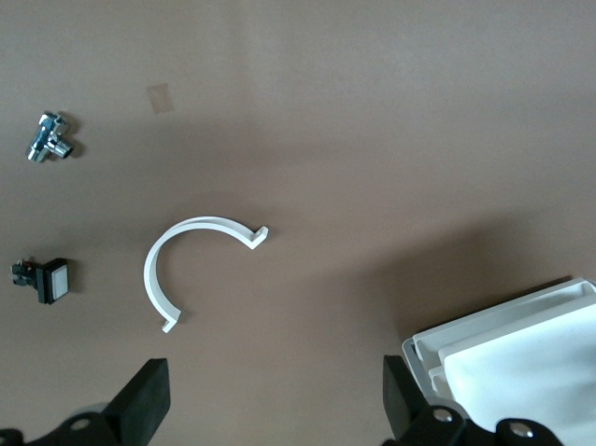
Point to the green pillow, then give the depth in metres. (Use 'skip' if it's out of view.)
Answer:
skip
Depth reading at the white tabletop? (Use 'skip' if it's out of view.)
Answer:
skip
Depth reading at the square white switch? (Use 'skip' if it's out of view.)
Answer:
0.438 meters
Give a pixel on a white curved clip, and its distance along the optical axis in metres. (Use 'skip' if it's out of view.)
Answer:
(151, 268), 0.462 meters
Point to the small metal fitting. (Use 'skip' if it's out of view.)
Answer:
(50, 138)
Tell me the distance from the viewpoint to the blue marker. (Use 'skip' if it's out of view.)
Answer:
skip
